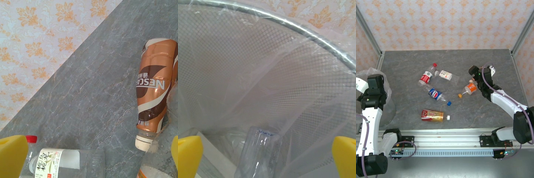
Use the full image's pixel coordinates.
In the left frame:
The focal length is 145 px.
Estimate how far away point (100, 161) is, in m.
0.253
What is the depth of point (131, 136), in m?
0.250
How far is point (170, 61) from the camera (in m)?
0.201
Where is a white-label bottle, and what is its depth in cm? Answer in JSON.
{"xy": [55, 163], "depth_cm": 27.4}
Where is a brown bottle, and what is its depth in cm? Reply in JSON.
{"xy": [157, 89], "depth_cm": 19.7}
